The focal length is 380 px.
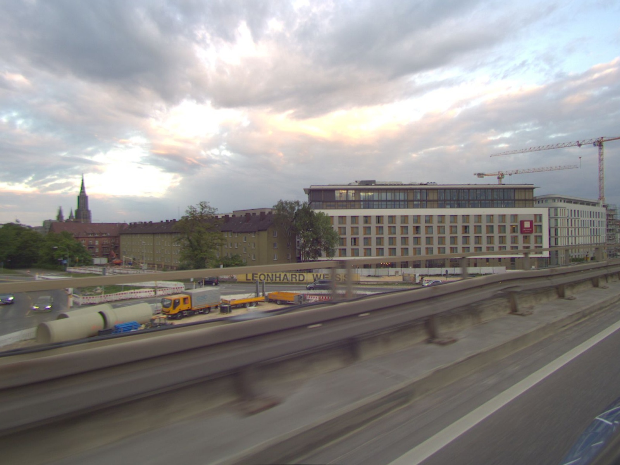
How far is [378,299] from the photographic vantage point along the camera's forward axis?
57.9 meters

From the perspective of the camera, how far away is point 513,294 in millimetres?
6429

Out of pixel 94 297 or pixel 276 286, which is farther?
pixel 276 286

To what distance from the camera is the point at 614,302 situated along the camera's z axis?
8016 mm

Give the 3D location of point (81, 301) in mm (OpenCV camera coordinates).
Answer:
(-30884, 8972, 51305)

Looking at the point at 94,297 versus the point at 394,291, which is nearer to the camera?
the point at 94,297

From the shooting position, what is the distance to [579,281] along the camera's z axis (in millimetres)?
8724

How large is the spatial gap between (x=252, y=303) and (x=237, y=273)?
25.5 meters

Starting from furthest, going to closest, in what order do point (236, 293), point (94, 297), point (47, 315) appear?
1. point (236, 293)
2. point (94, 297)
3. point (47, 315)

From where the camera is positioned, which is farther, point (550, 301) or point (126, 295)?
point (126, 295)

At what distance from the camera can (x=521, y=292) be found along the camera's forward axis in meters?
6.81

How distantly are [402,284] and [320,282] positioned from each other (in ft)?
62.8

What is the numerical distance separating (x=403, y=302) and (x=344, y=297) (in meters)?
9.12

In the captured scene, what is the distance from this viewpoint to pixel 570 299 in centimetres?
756

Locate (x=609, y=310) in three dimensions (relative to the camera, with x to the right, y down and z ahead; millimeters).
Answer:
(5699, 1417, 7504)

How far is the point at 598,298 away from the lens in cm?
759

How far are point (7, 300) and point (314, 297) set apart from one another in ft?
135

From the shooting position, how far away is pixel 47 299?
4790cm

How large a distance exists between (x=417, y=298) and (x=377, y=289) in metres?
10.5

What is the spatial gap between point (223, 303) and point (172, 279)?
32.0 m

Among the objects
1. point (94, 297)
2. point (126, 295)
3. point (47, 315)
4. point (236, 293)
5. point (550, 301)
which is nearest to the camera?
point (550, 301)

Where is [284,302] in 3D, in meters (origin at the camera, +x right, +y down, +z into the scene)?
(-3.50, 9.13, 52.67)

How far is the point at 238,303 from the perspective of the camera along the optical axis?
49.6 metres
